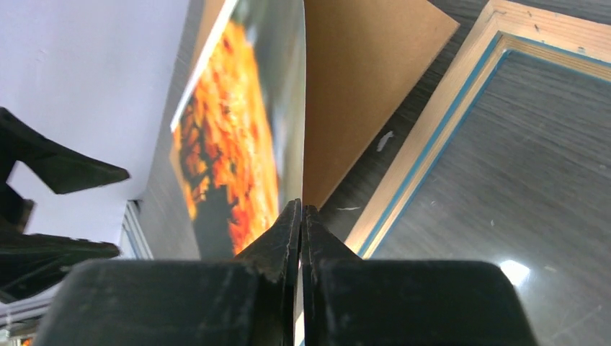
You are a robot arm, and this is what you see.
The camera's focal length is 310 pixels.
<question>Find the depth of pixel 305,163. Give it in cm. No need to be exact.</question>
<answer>Depth: 25 centimeters.</answer>
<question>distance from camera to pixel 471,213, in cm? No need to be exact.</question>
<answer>Somewhere near 20 centimeters.</answer>
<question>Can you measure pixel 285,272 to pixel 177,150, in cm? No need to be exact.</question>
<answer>Somewhere around 46 centimeters.</answer>
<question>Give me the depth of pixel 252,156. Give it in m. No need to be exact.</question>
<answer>It's roughly 0.31 meters from the lens.</answer>
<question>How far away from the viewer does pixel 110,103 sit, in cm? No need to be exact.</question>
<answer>I'd say 57 centimeters.</answer>
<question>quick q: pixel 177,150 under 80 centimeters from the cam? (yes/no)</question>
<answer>Yes</answer>
